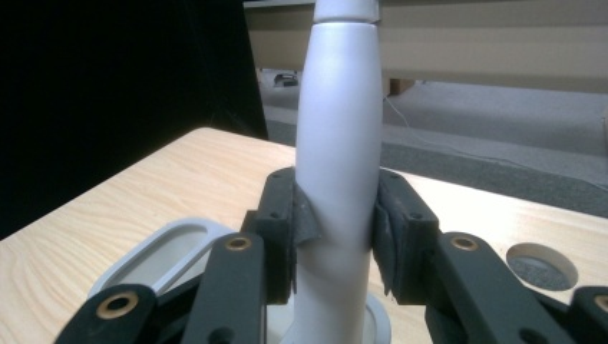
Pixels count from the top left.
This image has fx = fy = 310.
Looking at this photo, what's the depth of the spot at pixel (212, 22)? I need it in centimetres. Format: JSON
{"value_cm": 106.8}
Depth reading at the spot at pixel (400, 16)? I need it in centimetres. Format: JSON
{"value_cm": 123.2}
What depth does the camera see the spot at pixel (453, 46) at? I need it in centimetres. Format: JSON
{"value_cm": 118.9}
